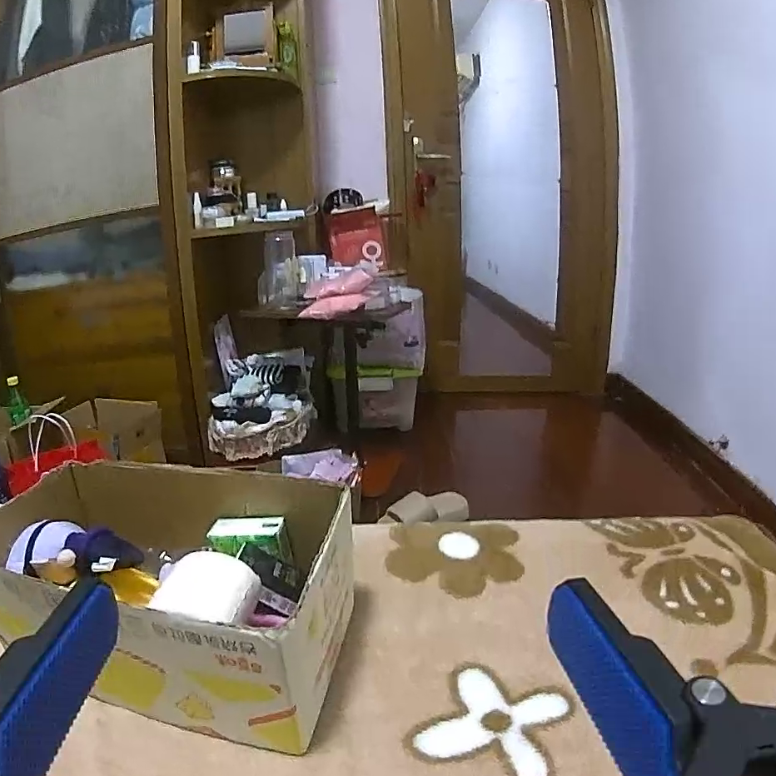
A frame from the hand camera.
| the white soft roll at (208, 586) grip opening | 4.9 cm |
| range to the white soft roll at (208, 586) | 24.4 cm |
